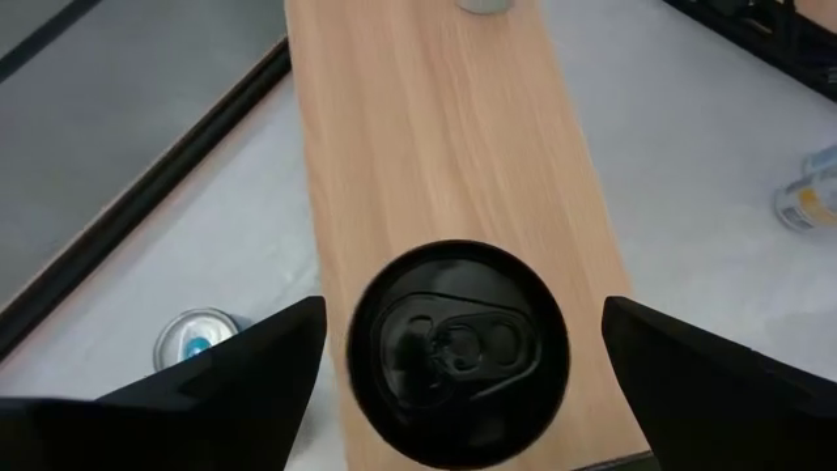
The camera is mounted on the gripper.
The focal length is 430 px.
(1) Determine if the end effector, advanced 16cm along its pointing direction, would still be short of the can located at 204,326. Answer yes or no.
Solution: No.
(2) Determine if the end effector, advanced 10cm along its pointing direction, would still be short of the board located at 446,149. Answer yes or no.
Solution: Yes.
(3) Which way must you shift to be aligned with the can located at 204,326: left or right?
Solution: Left.
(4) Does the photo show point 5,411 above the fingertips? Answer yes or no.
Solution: No.
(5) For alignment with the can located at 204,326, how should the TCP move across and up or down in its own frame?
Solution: 14.4cm to the left and 8.2cm down.
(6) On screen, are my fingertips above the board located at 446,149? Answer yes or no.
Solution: No.
